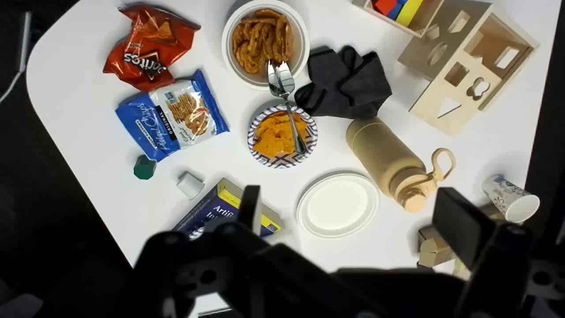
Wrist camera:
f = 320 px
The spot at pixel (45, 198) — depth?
approximately 156.7 centimetres
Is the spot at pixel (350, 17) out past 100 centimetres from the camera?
no
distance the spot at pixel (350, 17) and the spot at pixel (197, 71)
approximately 31.0 centimetres
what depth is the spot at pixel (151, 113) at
approximately 62.2 centimetres
